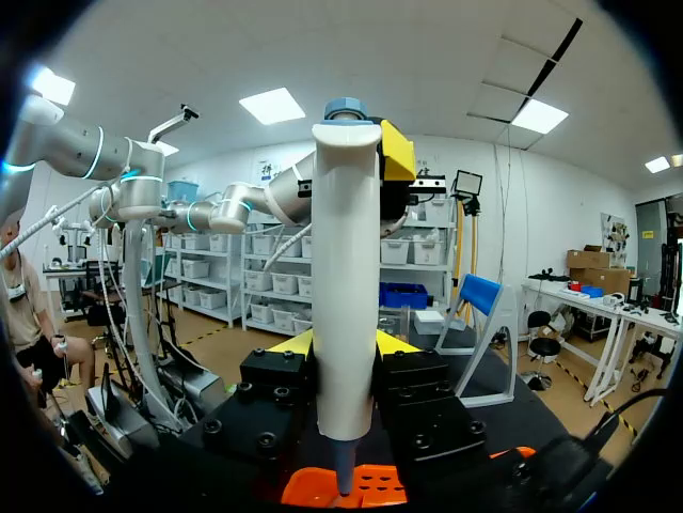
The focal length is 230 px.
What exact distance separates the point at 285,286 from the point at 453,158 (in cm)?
260.2

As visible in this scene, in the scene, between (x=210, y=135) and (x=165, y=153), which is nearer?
(x=210, y=135)

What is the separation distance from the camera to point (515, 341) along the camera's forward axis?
1.066ft

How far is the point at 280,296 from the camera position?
7.813 ft

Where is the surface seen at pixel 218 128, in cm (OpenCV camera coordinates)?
(-177.1, -167.1, 242.9)

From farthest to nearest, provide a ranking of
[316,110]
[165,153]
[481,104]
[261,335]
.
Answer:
[165,153] > [261,335] > [316,110] > [481,104]

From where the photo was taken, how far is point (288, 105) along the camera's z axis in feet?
6.758

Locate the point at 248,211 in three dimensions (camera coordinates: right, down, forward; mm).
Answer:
(-365, -143, 778)

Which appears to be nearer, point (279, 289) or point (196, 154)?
point (279, 289)

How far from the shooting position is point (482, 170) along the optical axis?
2.437m

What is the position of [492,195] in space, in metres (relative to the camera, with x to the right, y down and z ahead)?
(1.891, -0.702, 2.406)

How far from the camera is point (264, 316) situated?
2.500 meters

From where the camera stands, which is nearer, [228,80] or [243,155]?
[228,80]

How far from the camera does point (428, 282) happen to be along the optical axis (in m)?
2.593

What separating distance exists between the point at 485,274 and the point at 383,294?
4.629ft

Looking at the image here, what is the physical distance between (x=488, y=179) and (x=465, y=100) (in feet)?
3.707

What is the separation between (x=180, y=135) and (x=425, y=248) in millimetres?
3644

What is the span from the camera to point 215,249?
258.6 cm

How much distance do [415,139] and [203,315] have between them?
12.842 ft

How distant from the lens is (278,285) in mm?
2427

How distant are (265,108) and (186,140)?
165.9cm

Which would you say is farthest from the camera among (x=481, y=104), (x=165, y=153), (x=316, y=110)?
(x=165, y=153)

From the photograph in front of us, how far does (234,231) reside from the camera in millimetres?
762
